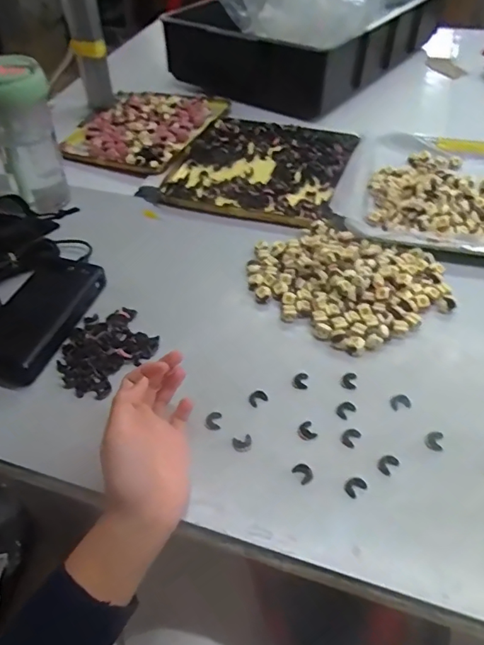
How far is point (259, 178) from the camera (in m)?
0.687
